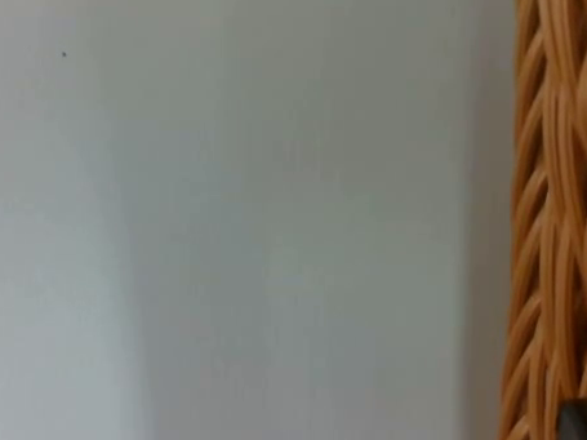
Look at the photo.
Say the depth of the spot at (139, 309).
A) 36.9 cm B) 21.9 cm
B) 21.9 cm

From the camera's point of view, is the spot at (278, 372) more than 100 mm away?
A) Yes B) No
A) Yes

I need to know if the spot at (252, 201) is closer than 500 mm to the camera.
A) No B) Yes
B) Yes

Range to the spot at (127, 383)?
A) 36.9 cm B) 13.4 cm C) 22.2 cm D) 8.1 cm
C) 22.2 cm

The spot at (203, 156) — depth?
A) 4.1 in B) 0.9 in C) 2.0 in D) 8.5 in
D) 8.5 in

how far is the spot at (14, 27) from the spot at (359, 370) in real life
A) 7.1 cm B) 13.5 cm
B) 13.5 cm

